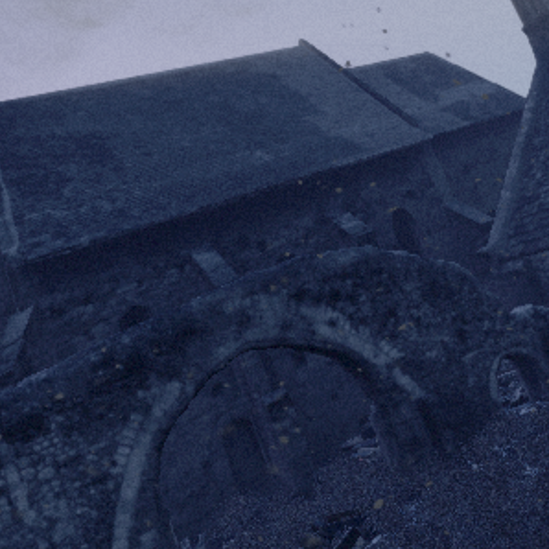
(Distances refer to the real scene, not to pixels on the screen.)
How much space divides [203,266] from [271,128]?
610cm

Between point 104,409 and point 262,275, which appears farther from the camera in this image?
point 262,275

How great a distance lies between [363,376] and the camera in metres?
12.3

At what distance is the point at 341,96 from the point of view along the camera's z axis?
20.7 meters

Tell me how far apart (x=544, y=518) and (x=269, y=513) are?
622 centimetres

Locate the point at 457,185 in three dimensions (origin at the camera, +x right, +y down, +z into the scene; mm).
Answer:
(6363, -3185, 20085)

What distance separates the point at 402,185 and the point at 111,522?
41.5 feet

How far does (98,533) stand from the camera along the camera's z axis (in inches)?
407

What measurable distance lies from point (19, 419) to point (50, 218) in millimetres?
6429

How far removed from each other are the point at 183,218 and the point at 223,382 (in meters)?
4.30

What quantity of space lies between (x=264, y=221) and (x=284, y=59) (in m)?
9.02

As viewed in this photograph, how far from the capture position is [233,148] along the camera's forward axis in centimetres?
1790

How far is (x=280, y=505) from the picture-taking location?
1395cm

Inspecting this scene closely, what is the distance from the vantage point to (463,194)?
20098mm

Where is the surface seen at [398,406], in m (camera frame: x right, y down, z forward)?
(2.44, 2.43, 12.17)

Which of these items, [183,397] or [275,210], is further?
[275,210]

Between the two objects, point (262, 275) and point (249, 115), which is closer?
point (262, 275)

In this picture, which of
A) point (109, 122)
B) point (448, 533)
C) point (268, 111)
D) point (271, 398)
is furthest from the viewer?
point (268, 111)

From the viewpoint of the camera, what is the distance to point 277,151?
58.9 feet

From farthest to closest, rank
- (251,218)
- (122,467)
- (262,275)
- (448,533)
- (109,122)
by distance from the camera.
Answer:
1. (109,122)
2. (251,218)
3. (262,275)
4. (122,467)
5. (448,533)

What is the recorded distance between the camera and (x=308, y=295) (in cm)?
1190

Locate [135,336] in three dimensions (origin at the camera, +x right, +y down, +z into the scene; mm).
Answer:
(-2447, 978, 10888)

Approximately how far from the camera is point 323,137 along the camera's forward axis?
18.8 meters
